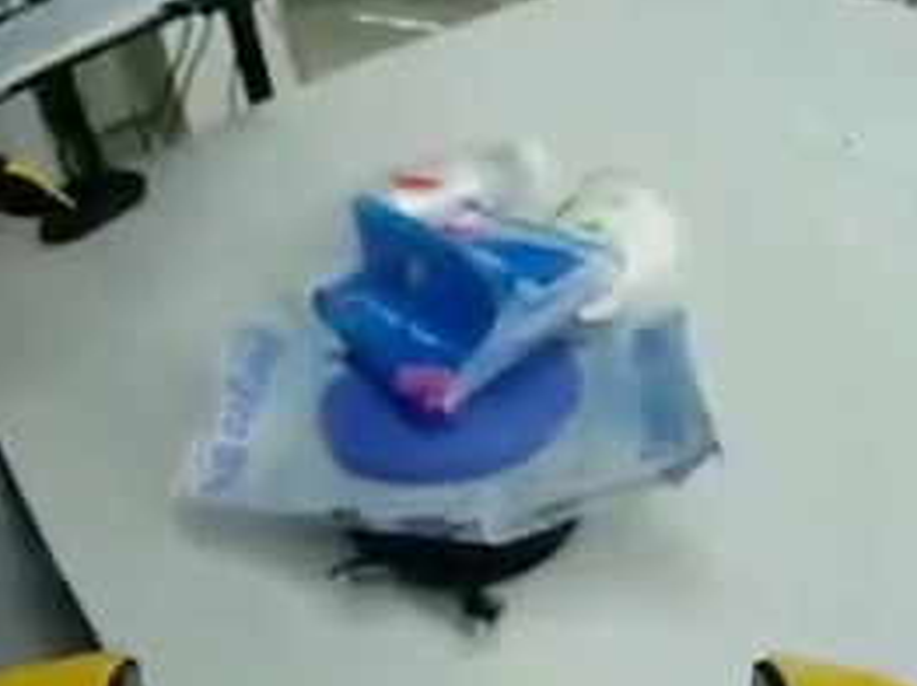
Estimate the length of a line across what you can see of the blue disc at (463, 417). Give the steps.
True span ≈ 10.5 cm
Opposite edges: (324, 434), (575, 404)
Span in the image = sqrt((575 - 324)^2 + (434 - 404)^2) = 253 px
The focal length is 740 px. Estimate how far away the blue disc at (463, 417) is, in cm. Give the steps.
Depth = focal length * true span / span in the image = 740 * 10.5 / 253 = 30.7 cm
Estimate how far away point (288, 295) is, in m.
0.445
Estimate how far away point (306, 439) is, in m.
0.320
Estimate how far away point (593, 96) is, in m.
0.630
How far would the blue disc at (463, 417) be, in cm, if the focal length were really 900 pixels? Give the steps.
Depth = focal length * true span / span in the image = 900 * 10.5 / 253 = 37.4 cm
